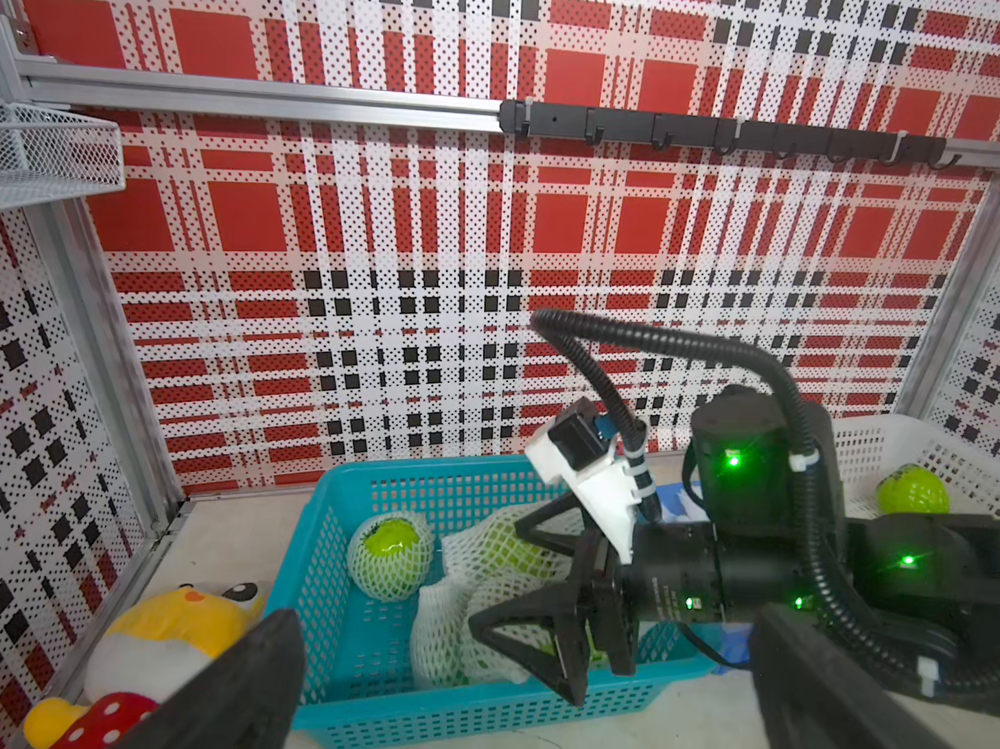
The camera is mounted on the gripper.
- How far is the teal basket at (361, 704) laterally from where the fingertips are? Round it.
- left: 11 cm
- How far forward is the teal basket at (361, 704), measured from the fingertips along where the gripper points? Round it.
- 12 cm
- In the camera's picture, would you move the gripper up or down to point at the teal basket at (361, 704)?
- down
